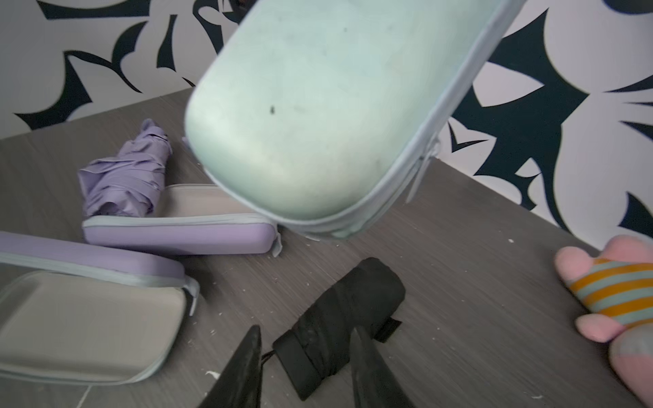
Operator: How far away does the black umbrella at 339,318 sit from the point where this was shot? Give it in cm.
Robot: 23.3 cm.
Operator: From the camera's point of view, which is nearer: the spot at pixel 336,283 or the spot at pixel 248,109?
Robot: The spot at pixel 248,109.
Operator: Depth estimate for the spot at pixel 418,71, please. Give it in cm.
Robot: 6.5 cm.
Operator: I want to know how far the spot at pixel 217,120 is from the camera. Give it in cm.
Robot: 6.7 cm.
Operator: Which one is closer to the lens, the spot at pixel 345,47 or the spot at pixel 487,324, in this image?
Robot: The spot at pixel 345,47.
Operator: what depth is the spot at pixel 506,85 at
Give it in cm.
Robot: 40.5 cm.
